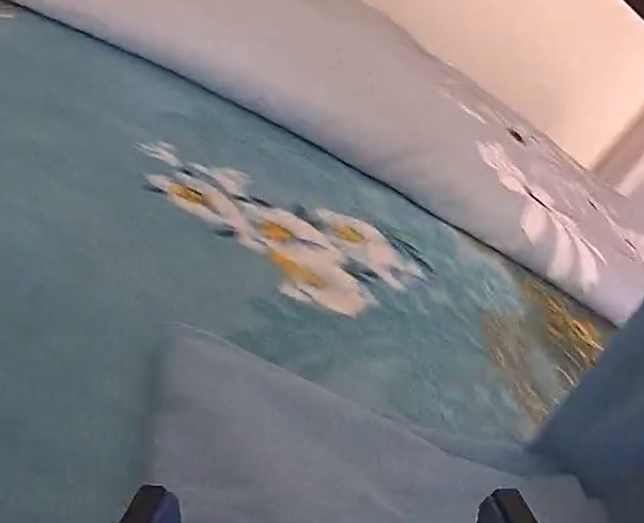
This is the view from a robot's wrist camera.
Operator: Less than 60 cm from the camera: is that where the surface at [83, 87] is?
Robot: Yep
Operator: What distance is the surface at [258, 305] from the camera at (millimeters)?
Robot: 348 mm
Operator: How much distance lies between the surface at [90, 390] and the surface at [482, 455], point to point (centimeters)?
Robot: 20.7 cm
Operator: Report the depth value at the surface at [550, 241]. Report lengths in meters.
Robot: 0.656 m
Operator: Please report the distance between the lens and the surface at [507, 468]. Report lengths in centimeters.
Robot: 30.9 cm
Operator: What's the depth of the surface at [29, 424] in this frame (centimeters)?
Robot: 20.4 cm
